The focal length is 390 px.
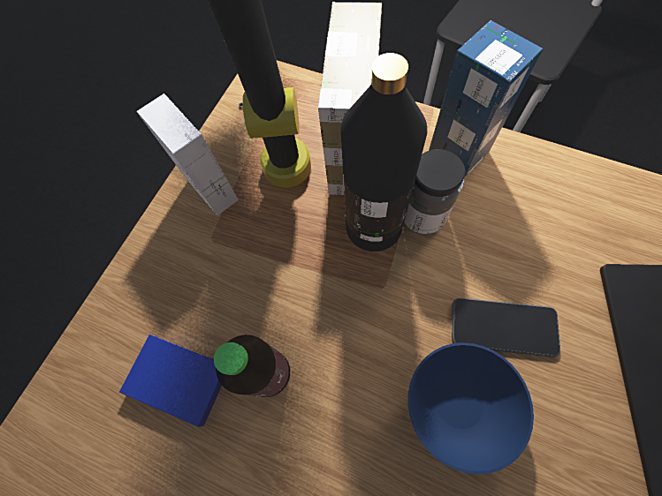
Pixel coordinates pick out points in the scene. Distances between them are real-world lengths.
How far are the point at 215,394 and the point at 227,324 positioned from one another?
9.7 cm

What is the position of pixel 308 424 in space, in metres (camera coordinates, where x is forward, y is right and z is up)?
(0.517, -0.030, -0.234)

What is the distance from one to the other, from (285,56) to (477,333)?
1.86m

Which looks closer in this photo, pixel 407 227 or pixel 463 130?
pixel 463 130

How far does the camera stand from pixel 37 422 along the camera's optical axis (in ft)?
1.76

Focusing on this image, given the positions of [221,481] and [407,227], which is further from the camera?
[407,227]

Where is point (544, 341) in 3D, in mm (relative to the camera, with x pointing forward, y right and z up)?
(532, 288, -126)

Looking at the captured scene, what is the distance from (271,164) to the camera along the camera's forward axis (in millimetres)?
632

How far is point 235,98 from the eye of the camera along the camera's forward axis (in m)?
0.73

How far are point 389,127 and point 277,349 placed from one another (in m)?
0.34

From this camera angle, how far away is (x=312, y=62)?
1.97 metres

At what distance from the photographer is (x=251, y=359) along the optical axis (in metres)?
0.40

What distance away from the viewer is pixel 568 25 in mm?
1351

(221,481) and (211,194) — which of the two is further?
(211,194)

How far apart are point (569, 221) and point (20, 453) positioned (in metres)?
0.84

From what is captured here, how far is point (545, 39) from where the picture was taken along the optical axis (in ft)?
4.38

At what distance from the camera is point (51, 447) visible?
1.719ft

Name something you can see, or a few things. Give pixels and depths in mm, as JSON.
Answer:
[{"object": "box", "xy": [483, 92], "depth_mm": 492}, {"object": "bottle", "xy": [381, 155], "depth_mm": 382}]
